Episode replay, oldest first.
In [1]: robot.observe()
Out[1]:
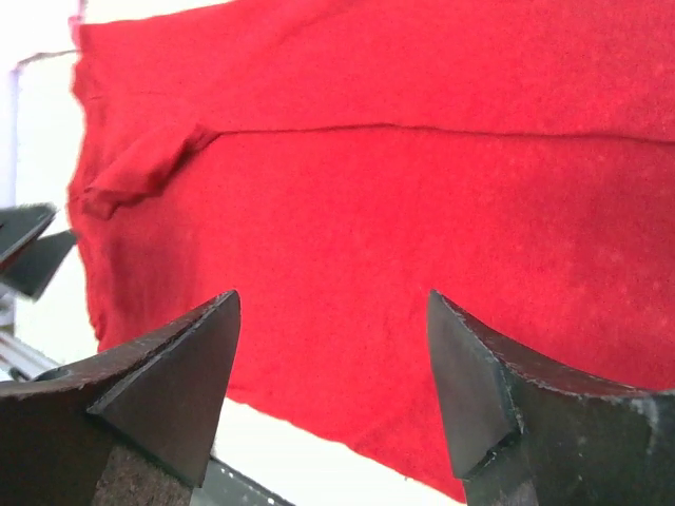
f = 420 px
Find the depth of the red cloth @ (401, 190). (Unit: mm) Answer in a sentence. From where the picture was taken, the red cloth @ (401, 190) is about 299 mm away.
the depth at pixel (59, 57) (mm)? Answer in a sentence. Pixel (59, 57) appears at a camera distance of 556 mm.
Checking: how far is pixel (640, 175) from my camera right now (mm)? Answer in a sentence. Pixel (640, 175) has a depth from the camera of 225 mm.
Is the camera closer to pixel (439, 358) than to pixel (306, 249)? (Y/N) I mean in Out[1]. Y.
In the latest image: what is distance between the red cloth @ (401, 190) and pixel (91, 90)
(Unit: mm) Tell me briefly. Straight-line distance, the red cloth @ (401, 190) to pixel (91, 90): 434 mm.
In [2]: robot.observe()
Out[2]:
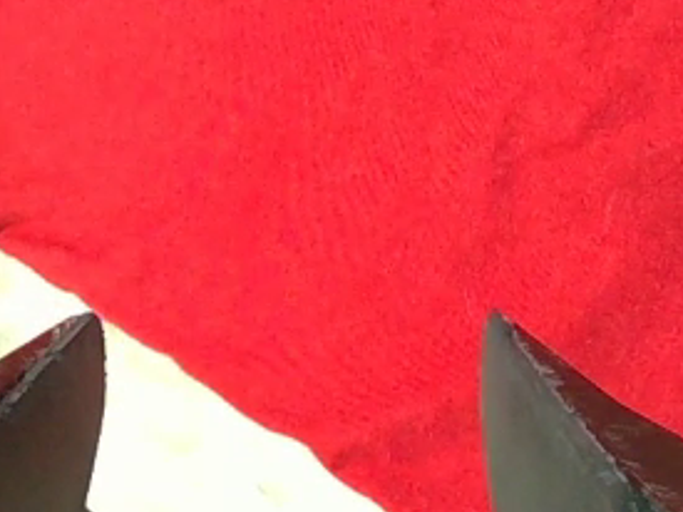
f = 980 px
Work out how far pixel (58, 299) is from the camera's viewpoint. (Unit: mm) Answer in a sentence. Seen from the camera, pixel (58, 299) lies at a depth of 352 mm.
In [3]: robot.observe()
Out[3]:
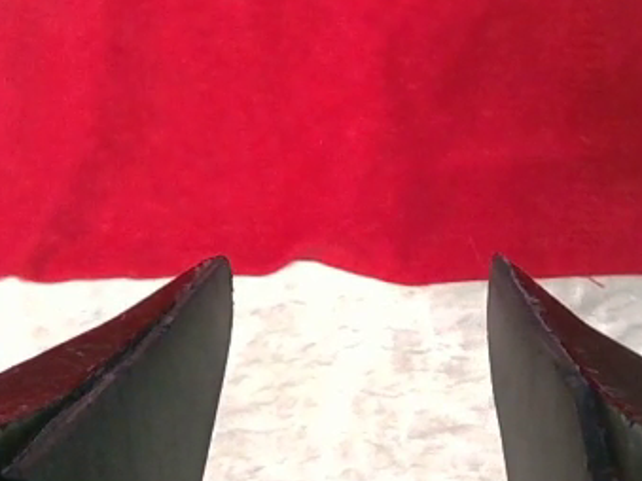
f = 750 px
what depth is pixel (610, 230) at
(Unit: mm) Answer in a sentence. The distance between the camera and pixel (610, 230) comes out to 210 mm.
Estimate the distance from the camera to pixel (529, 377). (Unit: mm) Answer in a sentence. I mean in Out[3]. Pixel (529, 377) appears at a camera distance of 104 mm.
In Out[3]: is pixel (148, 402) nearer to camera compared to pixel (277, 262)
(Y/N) Y.
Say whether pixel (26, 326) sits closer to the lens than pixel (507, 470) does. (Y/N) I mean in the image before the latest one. N.
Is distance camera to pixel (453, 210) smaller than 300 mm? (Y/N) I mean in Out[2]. Y.
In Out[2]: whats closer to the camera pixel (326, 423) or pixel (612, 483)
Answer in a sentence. Looking at pixel (326, 423) and pixel (612, 483), the camera sits closer to pixel (612, 483).
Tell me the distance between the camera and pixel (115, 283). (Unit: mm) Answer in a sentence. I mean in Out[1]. Pixel (115, 283) sits 490 mm from the camera.
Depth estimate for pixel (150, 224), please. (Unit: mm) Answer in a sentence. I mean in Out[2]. The camera sees pixel (150, 224) at a depth of 317 mm.
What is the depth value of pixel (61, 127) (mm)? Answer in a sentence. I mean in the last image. Pixel (61, 127) lies at roughly 244 mm from the camera.
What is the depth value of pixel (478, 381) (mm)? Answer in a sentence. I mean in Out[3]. The camera is separated from pixel (478, 381) by 243 mm.
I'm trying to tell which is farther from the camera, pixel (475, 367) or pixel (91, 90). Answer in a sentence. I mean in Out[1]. Of the pair pixel (475, 367) and pixel (91, 90), the one farther out is pixel (91, 90).
